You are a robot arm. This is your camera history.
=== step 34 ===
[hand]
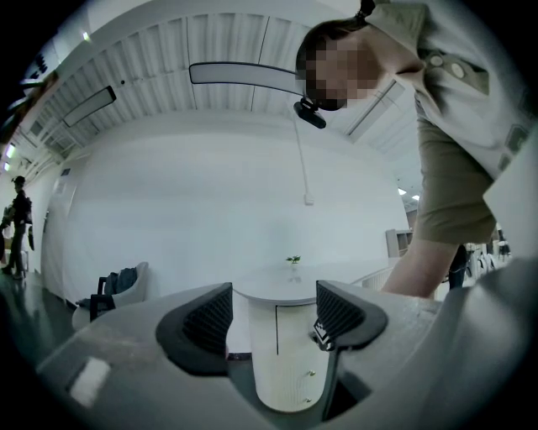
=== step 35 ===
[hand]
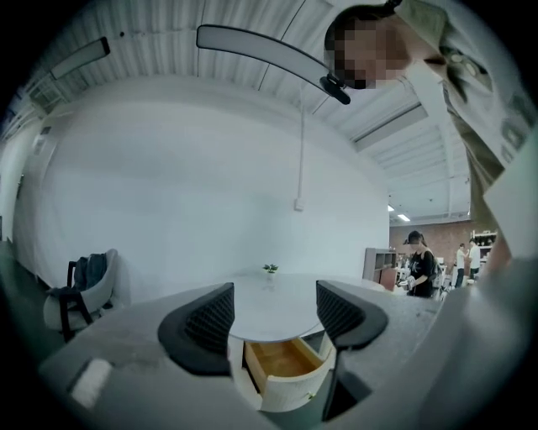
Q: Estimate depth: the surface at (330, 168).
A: Measured from the camera, the surface at (330, 168) is 1.260 m away.
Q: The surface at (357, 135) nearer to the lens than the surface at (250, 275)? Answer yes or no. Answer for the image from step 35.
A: No
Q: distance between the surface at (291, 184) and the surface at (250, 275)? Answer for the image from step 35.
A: The surface at (291, 184) and the surface at (250, 275) sit about 0.790 m from each other.
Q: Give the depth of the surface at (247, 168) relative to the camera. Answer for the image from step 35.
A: The distance from the camera to the surface at (247, 168) comes out to 0.928 m.
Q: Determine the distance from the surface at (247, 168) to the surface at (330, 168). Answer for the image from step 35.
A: The vector from the surface at (247, 168) to the surface at (330, 168) has a length of 0.893 m.
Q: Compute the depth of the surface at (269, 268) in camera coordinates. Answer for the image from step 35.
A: The range from the camera to the surface at (269, 268) is 0.810 m.
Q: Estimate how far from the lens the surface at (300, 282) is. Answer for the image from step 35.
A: The surface at (300, 282) is at a depth of 0.816 m.
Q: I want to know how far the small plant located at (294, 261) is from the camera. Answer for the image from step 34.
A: The camera sees the small plant located at (294, 261) at a depth of 0.839 m.
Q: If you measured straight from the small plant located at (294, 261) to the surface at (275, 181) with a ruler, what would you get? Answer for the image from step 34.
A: The distance of the small plant located at (294, 261) from the surface at (275, 181) is about 0.676 m.
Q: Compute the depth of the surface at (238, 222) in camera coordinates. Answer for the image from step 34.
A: The surface at (238, 222) appears at a camera distance of 0.932 m.
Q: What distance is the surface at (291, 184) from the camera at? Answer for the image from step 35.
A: Seen from the camera, the surface at (291, 184) lies at a depth of 1.056 m.
